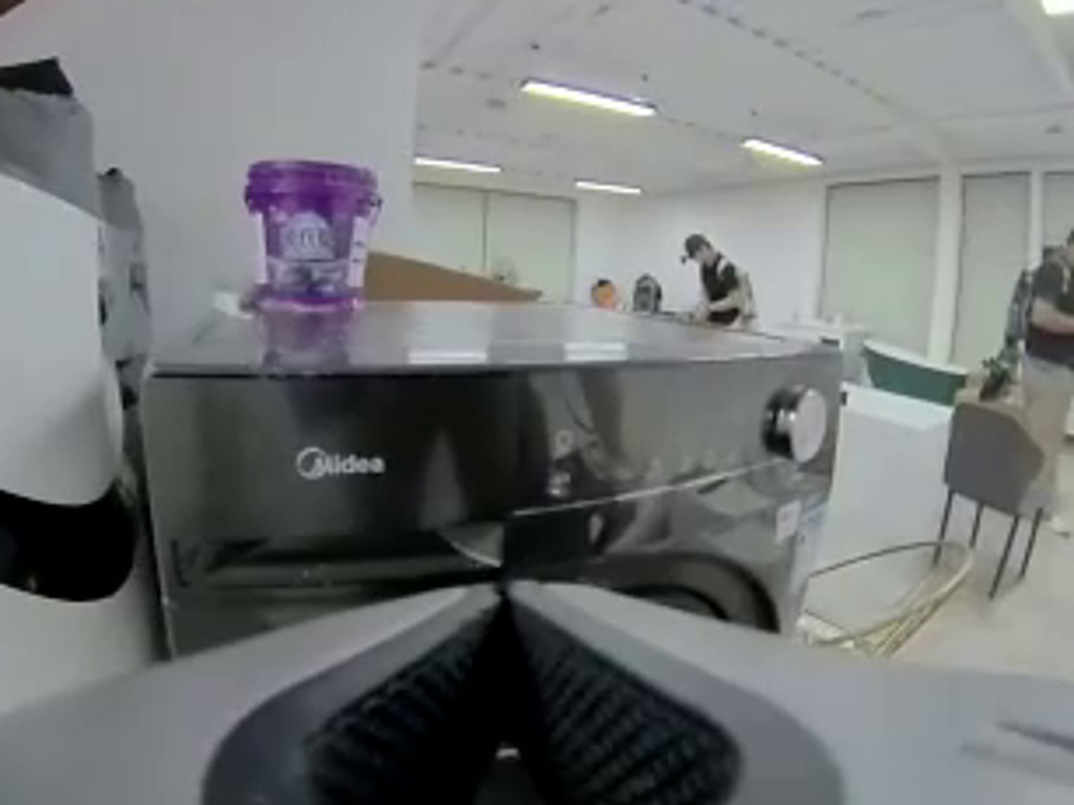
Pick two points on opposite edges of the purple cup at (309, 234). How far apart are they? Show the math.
Physical size ≈ 13.1 cm
Edge pixels: (257, 234), (369, 234)
Size in the image = 369 − 257 = 112 px
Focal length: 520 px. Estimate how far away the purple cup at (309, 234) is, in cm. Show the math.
Distance = focal length × physical size / size in the image = 520 × 13.1 / 112 = 60.8 cm
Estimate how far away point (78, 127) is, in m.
0.46
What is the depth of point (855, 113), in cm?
386.6
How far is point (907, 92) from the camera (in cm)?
326.5
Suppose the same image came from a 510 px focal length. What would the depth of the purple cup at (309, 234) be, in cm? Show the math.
Distance = focal length × physical size / size in the image = 510 × 13.1 / 112 = 59.7 cm
